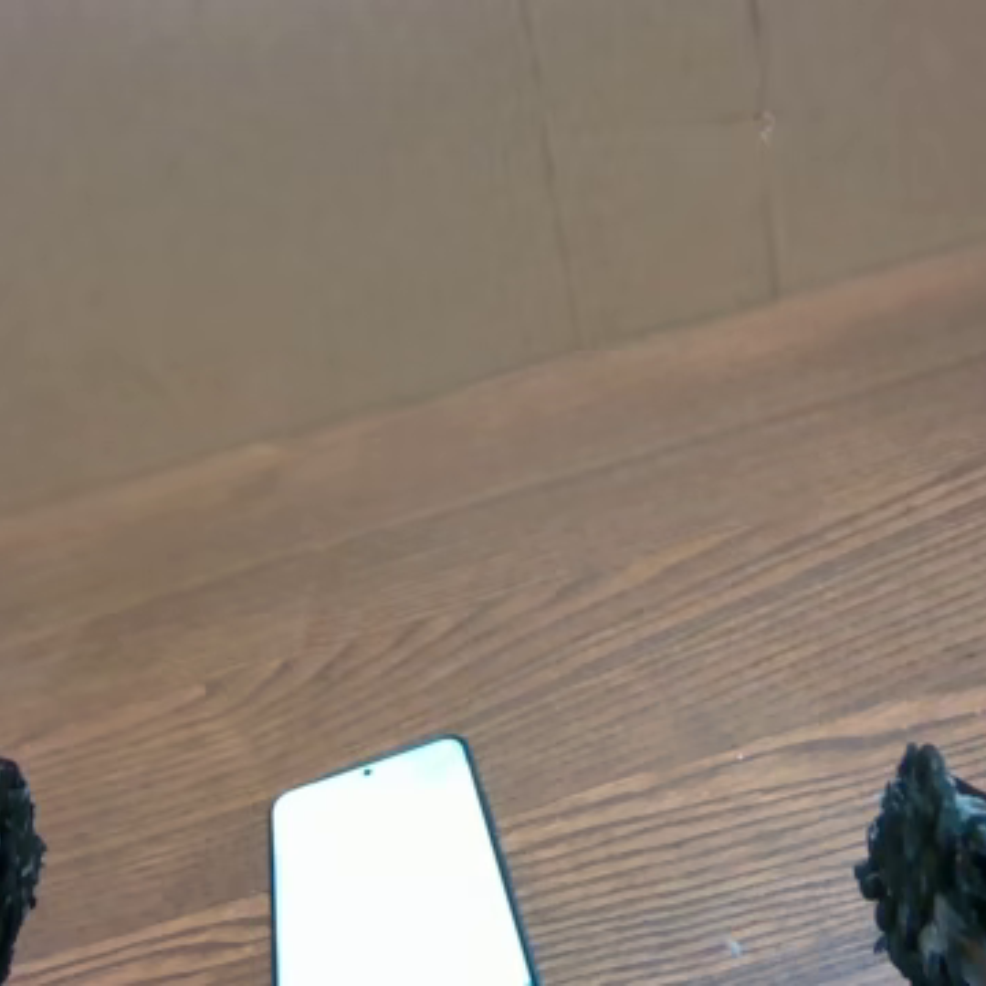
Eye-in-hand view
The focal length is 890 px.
the phone at column 393, row 880 fingertip range: 8.1 inches
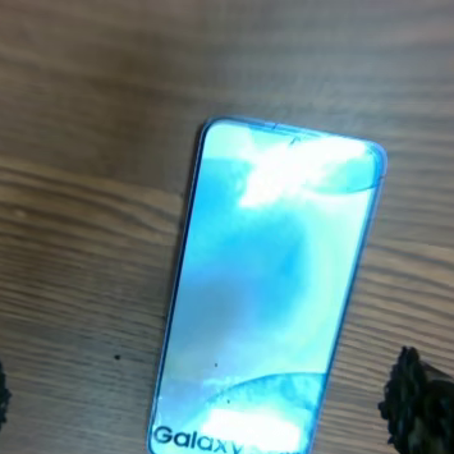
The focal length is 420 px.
the phone at column 287, row 179 fingertip range: 3.9 inches
